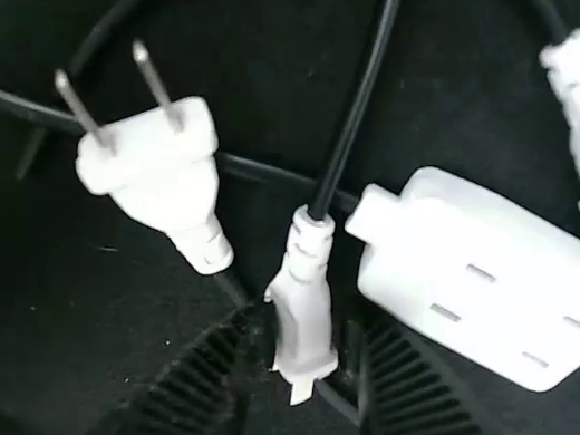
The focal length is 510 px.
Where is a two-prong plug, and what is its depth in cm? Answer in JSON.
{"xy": [153, 167], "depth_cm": 9.7}
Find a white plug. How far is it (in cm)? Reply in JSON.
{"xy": [301, 305], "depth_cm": 11.5}
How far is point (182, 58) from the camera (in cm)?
9.6
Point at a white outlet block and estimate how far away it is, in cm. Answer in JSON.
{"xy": [499, 289], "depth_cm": 10.0}
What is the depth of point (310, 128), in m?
0.102
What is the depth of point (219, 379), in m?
0.102
